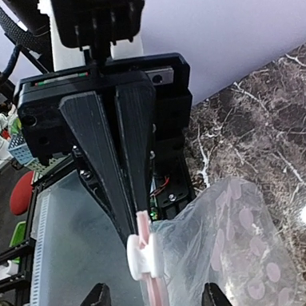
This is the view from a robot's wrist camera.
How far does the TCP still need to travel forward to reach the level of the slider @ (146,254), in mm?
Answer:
10 millimetres
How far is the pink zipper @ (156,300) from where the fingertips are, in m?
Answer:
0.002 metres
